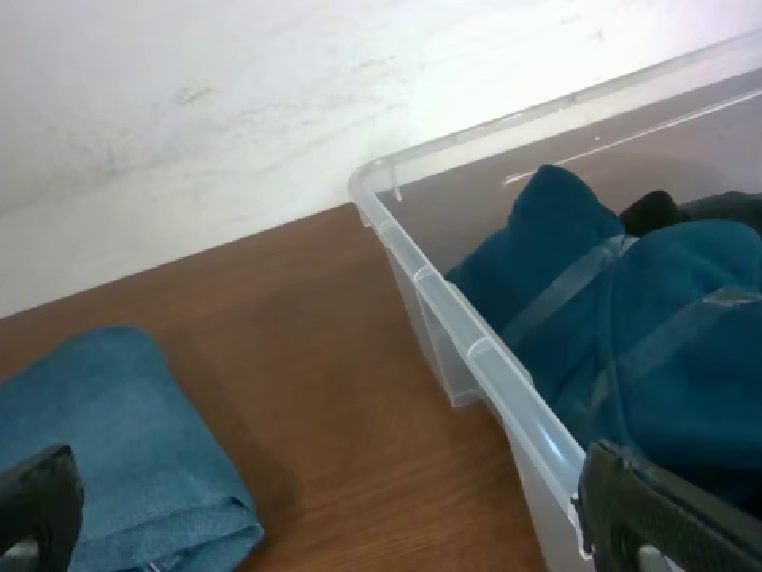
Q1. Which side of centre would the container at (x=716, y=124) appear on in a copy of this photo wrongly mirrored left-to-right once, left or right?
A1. Left

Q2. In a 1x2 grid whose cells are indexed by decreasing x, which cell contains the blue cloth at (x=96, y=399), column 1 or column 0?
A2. Column 1

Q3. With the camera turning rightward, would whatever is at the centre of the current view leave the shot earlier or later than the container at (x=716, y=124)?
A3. Earlier

